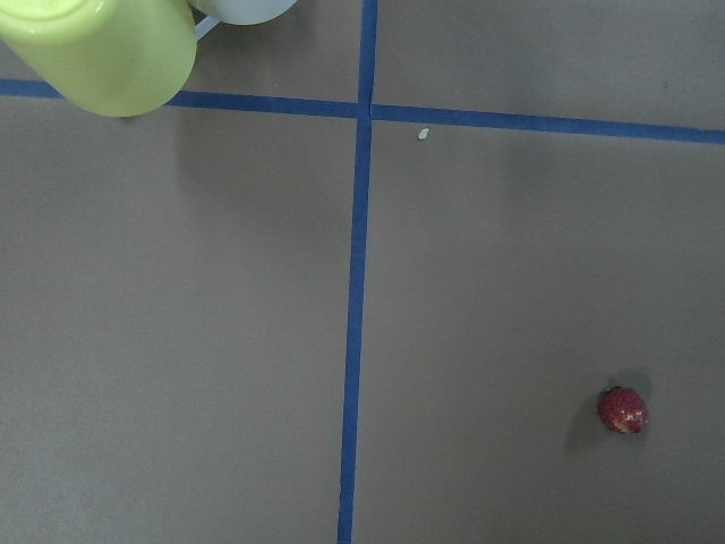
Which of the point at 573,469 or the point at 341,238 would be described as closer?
the point at 341,238

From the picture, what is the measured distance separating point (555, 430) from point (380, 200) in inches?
8.01

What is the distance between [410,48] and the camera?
0.340 m

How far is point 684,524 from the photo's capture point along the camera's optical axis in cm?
38.7

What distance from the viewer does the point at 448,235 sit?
353 millimetres

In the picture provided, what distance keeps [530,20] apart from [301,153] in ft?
0.572

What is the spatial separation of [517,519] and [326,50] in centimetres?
34.6

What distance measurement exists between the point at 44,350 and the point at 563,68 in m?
0.384

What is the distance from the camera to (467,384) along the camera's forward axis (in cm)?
36.3

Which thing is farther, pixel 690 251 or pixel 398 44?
pixel 690 251

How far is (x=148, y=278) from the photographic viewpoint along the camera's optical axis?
33.6cm

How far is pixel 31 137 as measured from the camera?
0.323 m

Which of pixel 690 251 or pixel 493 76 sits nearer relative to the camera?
pixel 493 76

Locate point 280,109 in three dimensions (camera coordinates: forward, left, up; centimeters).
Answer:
(33.6, 5.3, 10.6)

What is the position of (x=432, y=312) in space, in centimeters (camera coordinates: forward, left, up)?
(35.6, -4.7, -2.5)

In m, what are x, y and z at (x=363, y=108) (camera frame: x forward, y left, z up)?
(0.340, 0.000, 0.108)

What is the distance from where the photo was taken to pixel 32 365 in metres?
0.334

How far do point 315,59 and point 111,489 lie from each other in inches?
12.17

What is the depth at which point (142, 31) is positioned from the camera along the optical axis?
0.201m

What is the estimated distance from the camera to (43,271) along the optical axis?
33.0 cm

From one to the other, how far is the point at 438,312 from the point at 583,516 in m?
0.185
